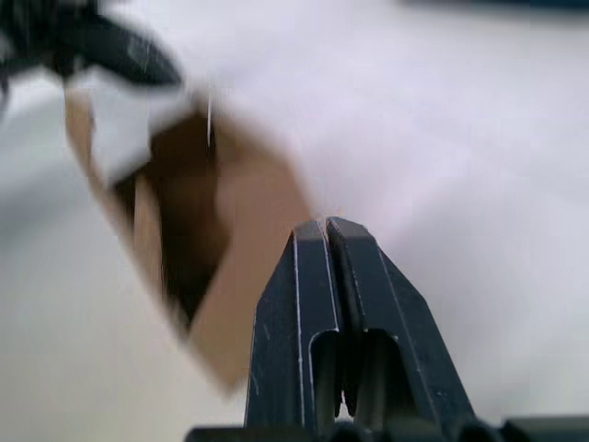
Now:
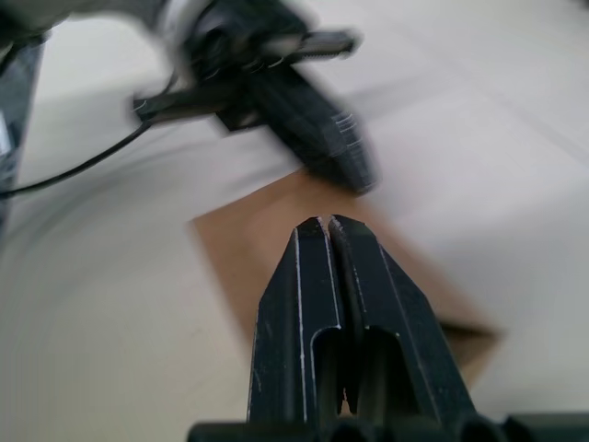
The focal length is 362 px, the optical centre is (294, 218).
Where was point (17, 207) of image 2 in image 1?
out of view
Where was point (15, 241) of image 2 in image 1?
out of view
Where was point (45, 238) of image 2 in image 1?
out of view
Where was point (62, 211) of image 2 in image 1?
out of view
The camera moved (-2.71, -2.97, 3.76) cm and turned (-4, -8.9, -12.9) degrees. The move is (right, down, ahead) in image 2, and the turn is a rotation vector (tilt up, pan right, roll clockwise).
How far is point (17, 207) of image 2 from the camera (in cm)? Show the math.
Match in image 1: out of view, so can't triangulate
Depth ≈ 25.0 cm
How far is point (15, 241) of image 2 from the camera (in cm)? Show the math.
Match in image 1: out of view, so can't triangulate
Depth ≈ 23.3 cm
